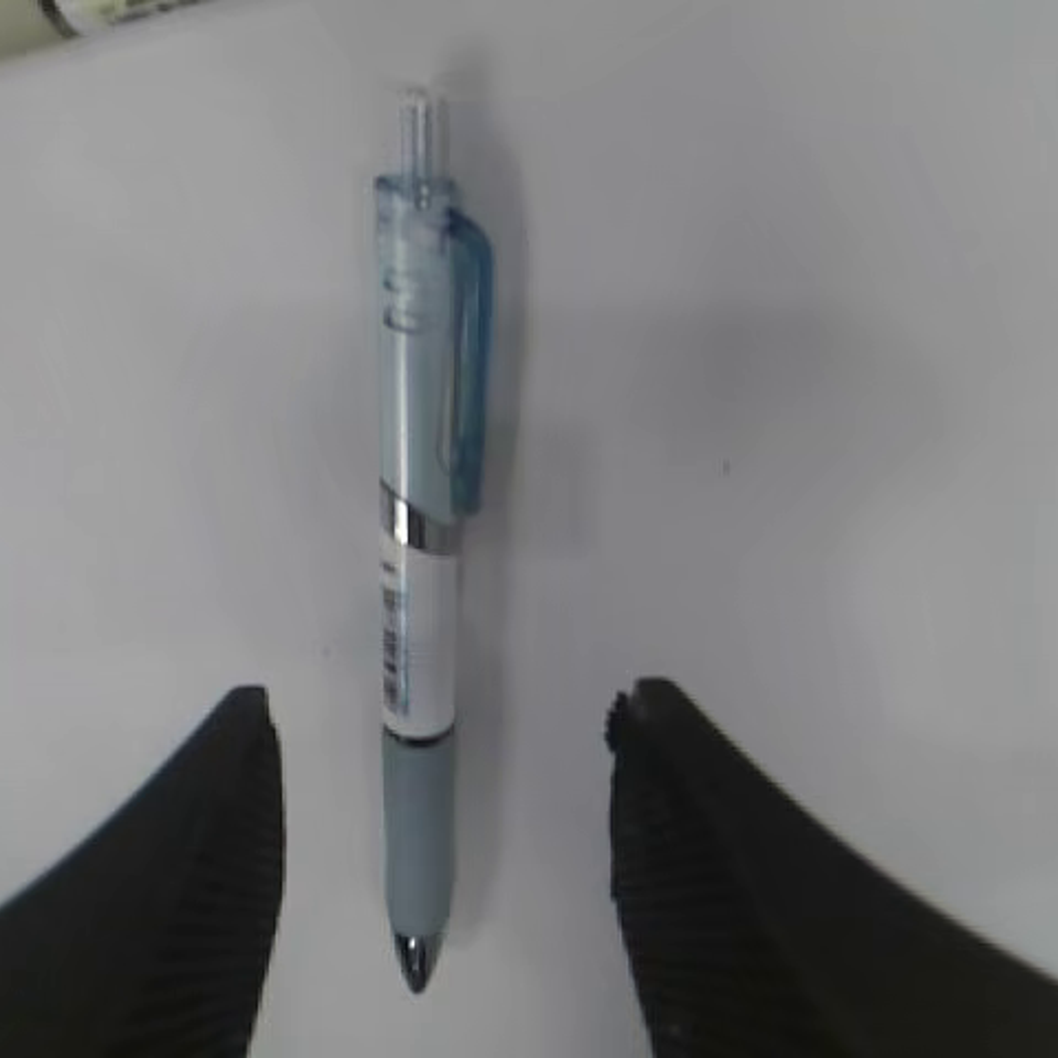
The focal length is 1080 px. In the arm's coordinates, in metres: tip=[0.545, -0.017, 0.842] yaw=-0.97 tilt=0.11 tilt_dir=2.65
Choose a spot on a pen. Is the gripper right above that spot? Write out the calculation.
Pen: at (437, 254)
Going straight down, the gripper lands at: (466, 528)
Offset right in the image ≈ -0.004 m
Offset up in the image ≈ 0.039 m
Image right, in the arm's axes = (cos(yaw), sin(yaw)) = (cos(-0.97), sin(-0.97)) = (0.565, -0.825)
Image up, in the arm's axes = (-sin(yaw), cos(yaw)) = (0.825, 0.565)
Move = offset right × image right + offset up × image up = -0.004 × (0.565, -0.825) + 0.039 × (0.825, 0.565) = (0.030, 0.025) m
New position = tip + move = (0.545, -0.017) + (0.030, 0.025) = (0.575, 0.008) m
Distance to move = √(0.030² + 0.025²) = 0.039 m
Lined up (within 0.02 m)? 0.039 ≥ 0.02, so no
